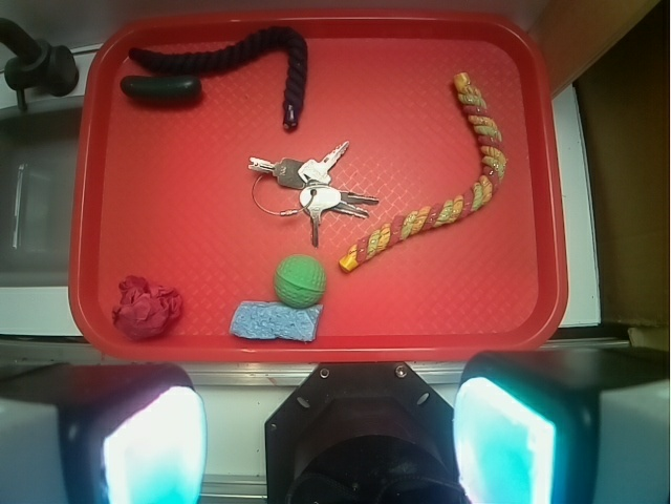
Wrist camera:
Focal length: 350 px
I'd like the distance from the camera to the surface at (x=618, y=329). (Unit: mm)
approximately 275 millimeters
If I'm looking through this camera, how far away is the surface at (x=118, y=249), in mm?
approximately 299 millimeters
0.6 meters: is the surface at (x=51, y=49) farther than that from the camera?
nope
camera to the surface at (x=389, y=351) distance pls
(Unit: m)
approximately 0.271 meters
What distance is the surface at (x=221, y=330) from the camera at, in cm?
approximately 29.0 centimeters
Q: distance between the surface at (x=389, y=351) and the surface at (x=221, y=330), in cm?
approximately 13.9 centimeters
